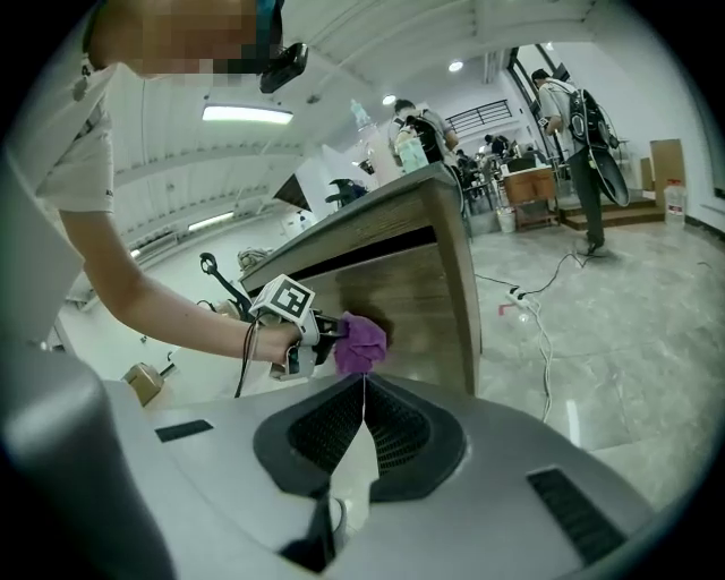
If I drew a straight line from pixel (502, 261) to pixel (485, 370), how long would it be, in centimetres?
122 centimetres
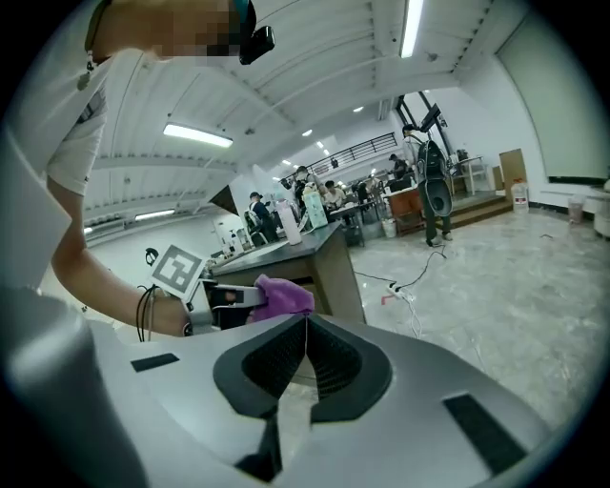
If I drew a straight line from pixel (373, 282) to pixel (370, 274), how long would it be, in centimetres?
17 centimetres
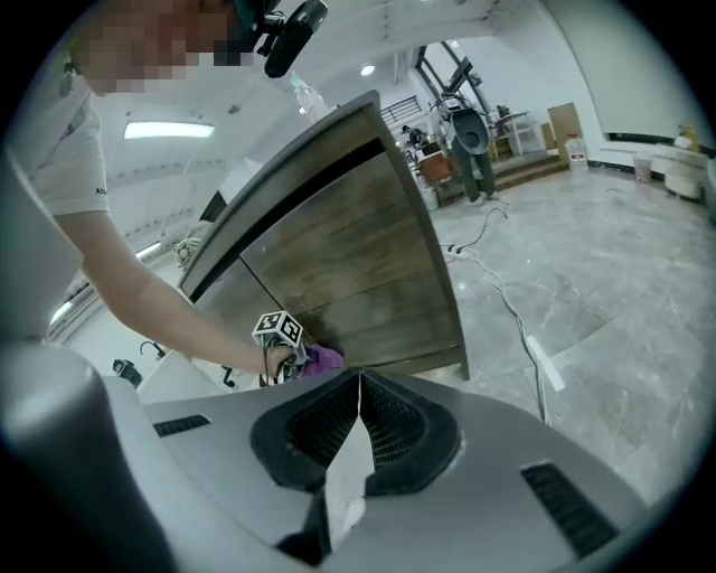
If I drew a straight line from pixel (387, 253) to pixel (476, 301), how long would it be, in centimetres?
66 centimetres
